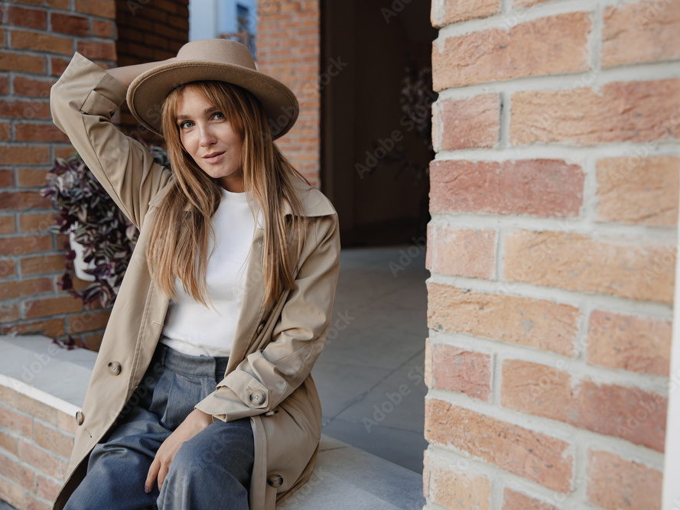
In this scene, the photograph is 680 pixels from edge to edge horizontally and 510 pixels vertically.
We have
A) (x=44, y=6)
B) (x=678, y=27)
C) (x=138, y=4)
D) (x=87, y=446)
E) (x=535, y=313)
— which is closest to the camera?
(x=678, y=27)

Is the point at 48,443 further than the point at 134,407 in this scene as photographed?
Yes

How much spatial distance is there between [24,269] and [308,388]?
5.24 feet

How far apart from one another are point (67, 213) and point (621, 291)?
2.36 meters

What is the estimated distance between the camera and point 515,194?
2.56 feet

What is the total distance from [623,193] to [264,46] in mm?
6727

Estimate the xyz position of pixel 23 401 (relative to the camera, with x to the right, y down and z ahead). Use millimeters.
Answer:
(-1166, 538, 2111)

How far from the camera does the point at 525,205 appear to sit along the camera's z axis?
773 mm

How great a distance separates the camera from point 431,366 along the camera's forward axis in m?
0.90

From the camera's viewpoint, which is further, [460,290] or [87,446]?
[87,446]

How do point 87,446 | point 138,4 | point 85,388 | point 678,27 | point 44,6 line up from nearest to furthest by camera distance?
point 678,27, point 87,446, point 85,388, point 44,6, point 138,4

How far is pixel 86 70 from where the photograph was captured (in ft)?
5.88

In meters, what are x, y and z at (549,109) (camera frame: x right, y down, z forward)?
(0.27, -0.19, 0.74)

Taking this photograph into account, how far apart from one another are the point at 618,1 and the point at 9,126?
253 centimetres

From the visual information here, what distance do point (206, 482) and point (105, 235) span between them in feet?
5.08

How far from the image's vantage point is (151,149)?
2.61 metres

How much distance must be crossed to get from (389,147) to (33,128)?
7.04m

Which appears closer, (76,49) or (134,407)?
(134,407)

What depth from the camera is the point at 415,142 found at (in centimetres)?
1118

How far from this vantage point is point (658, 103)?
0.64 m

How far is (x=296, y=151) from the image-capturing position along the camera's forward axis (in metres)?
6.94

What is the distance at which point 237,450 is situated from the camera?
1.37m

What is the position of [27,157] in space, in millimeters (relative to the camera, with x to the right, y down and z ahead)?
(-1388, -435, 2543)
